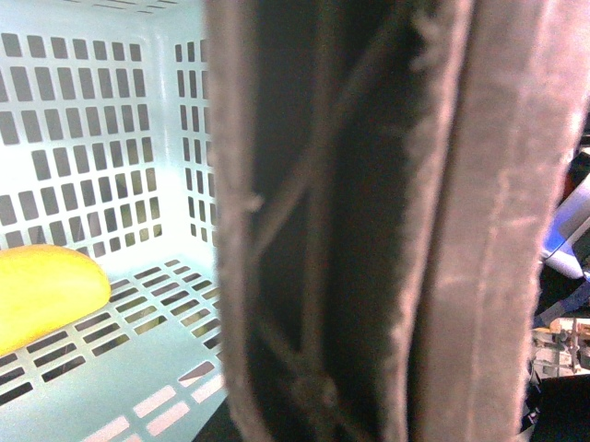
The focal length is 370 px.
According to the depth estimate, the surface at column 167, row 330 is 275 millimeters from the camera.
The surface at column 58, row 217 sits 280 millimeters from the camera.
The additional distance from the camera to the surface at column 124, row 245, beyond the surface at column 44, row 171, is 64 millimeters.
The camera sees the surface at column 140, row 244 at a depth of 338 millimeters.
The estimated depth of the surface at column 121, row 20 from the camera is 265 millimeters.
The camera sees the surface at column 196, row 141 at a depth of 305 millimeters.
